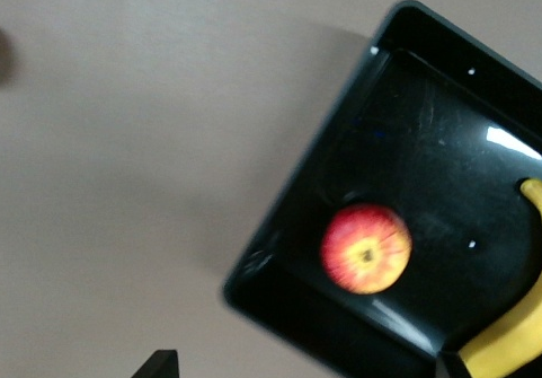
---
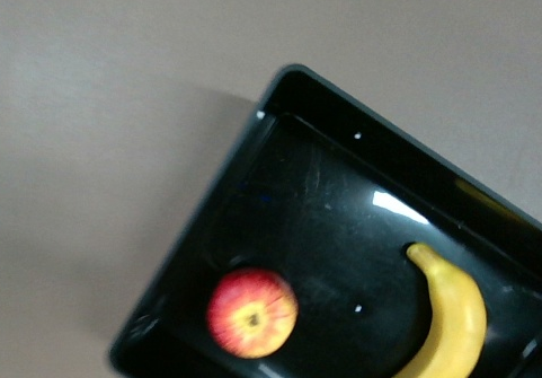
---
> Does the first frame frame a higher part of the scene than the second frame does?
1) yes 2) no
2
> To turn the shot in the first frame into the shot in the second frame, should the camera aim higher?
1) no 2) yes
2
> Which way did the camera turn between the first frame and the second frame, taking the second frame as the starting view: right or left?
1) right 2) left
2
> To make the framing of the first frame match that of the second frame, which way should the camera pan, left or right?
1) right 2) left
1
